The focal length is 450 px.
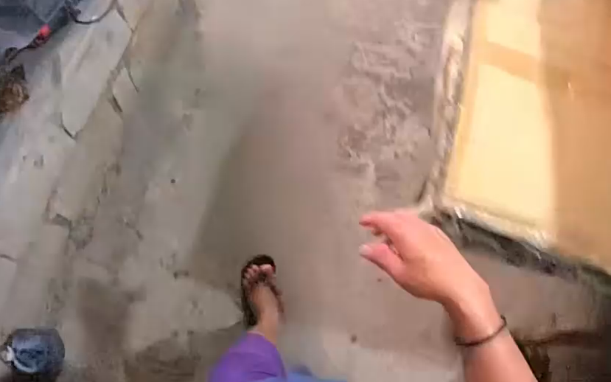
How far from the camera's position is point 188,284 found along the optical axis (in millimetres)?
1367

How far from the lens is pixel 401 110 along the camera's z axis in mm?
1560

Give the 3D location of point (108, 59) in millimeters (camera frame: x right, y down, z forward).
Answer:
(-608, -404, 1271)

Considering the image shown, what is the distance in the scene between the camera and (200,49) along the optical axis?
1.675 meters

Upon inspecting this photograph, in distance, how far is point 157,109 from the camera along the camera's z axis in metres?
1.467

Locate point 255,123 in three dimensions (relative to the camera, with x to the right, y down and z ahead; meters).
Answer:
(-0.175, -0.236, 1.564)

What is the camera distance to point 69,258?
1282 mm

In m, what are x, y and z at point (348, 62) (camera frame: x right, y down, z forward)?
(0.166, -0.472, 1.633)

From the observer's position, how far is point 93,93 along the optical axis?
4.062 ft

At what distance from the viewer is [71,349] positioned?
122.1 centimetres

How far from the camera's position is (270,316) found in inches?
47.45

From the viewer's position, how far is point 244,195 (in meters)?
1.538
